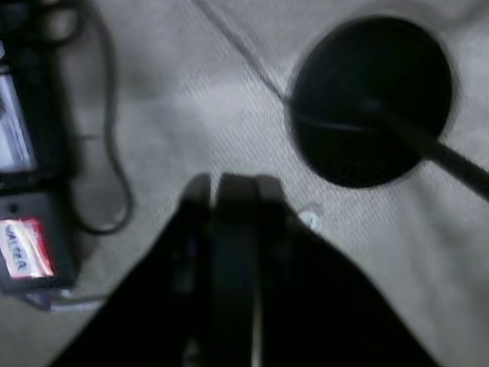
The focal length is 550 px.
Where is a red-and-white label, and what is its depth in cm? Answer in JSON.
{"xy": [23, 242], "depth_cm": 65.3}
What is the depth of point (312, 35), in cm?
65.3
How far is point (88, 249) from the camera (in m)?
0.756
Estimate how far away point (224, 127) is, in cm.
69.5
